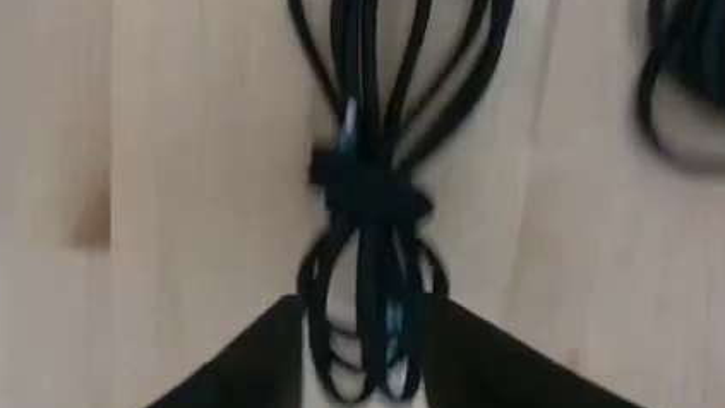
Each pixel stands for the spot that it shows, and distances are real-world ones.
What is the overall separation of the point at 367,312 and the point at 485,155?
0.061 metres

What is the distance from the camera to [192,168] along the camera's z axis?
0.179 metres

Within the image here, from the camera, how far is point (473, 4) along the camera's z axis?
0.552 ft

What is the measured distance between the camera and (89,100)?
0.175 m

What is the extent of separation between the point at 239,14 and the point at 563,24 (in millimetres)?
97

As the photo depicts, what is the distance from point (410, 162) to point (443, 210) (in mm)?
24

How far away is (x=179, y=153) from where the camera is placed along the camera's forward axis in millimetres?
178

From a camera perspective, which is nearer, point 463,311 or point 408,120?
point 463,311

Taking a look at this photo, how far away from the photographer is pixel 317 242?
0.165m

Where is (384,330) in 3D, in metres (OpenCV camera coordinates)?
(0.006, 0.037, 0.163)

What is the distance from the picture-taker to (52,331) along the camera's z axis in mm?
190

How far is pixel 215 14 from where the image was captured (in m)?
0.171

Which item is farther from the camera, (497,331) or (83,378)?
(83,378)

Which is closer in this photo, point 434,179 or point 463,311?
point 463,311

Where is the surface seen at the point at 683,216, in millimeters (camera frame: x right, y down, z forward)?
(97, 4, 181)

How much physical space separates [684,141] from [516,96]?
5.1cm

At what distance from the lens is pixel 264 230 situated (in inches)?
7.18

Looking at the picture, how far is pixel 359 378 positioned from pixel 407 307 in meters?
0.031

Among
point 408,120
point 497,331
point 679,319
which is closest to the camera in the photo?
point 497,331

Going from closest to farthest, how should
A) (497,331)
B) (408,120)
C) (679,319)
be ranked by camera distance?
(497,331), (408,120), (679,319)

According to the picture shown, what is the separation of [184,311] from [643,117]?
158mm

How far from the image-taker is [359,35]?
0.528 feet

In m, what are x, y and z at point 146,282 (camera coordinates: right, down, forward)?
(-0.075, 0.027, 0.186)
